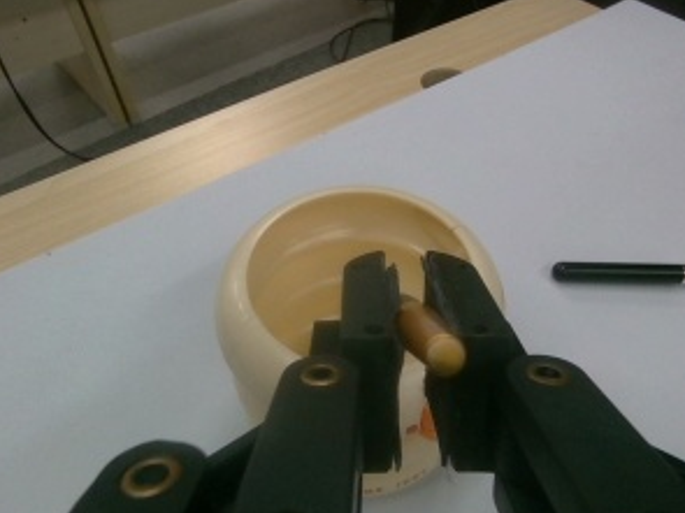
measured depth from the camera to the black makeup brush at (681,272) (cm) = 28.1
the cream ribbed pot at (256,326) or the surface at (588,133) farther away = surface at (588,133)
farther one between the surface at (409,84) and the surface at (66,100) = surface at (66,100)
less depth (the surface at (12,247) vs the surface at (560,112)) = surface at (12,247)
